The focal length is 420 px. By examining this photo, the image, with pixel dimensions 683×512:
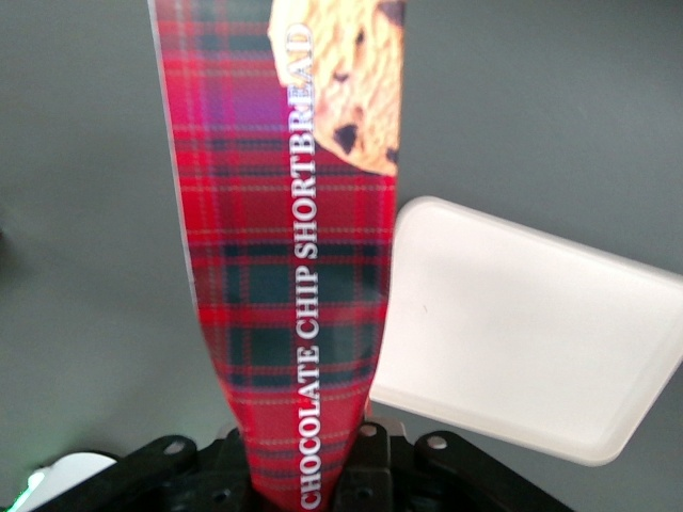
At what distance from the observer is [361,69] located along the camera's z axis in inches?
2.97

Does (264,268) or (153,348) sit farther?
(153,348)

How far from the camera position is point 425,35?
0.41m

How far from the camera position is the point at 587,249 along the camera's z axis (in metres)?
0.47

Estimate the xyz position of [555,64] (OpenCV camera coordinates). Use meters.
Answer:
(0.213, -0.199, 0.415)

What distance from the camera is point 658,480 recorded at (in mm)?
564

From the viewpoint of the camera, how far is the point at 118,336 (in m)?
0.54

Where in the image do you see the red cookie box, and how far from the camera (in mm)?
(294, 267), 85 mm

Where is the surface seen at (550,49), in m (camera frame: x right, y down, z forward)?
(0.206, -0.212, 0.411)

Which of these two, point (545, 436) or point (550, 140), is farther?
point (545, 436)

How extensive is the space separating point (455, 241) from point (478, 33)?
214 millimetres

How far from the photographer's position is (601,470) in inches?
22.21

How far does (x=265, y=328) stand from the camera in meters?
0.09

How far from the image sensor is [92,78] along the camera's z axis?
0.44 meters

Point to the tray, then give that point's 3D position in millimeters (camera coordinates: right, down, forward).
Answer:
[523, 332], at (218, 86, 504)

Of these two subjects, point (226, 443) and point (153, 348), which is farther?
point (153, 348)

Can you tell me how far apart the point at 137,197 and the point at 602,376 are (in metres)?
0.61

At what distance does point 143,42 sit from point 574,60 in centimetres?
44.1

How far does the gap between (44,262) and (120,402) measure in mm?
212
